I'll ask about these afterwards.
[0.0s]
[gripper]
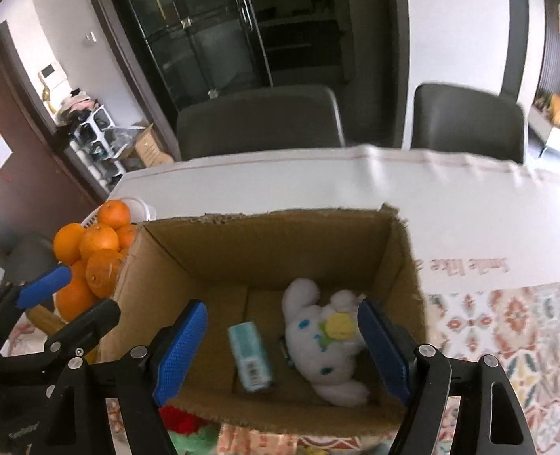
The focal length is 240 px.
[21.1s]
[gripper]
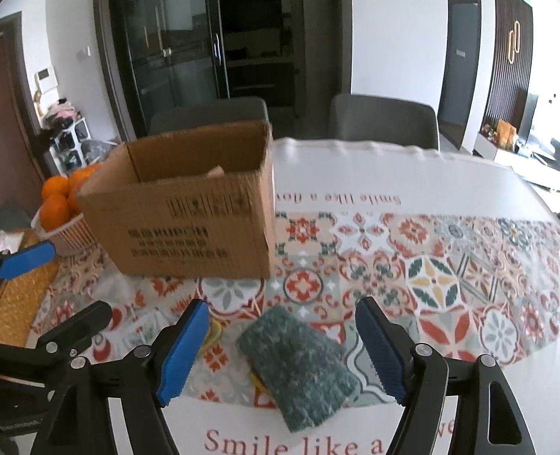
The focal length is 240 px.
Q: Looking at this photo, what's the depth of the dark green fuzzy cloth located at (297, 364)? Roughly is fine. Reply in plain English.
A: Close to 191 mm.
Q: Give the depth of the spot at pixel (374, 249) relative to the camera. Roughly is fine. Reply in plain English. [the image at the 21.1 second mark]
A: About 330 mm from the camera.
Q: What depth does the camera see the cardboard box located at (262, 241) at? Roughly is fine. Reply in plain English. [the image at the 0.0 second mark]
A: Depth: 209 mm.
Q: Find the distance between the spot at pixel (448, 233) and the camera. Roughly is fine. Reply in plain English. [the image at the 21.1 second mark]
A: Around 345 mm.
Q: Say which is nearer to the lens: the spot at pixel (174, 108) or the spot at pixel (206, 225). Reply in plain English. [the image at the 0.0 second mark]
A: The spot at pixel (206, 225), it seems.
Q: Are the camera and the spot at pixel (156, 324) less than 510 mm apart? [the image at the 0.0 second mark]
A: Yes.
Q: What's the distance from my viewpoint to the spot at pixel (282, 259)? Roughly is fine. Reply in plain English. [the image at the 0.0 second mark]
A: About 230 mm.
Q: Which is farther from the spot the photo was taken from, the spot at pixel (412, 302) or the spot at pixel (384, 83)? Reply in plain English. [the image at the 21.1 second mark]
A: The spot at pixel (384, 83) is deeper.
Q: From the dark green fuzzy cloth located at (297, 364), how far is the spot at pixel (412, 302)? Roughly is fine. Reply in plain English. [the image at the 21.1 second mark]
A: Around 168 mm.
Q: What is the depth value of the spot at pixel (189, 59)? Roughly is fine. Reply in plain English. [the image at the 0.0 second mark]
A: Depth: 1097 mm.
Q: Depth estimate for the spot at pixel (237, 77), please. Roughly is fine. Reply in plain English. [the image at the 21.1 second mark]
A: Looks like 2760 mm.
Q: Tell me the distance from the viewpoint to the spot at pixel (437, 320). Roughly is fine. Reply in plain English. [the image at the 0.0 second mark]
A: That's 237 mm.
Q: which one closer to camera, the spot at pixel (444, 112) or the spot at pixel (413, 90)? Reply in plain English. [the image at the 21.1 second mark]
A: the spot at pixel (413, 90)
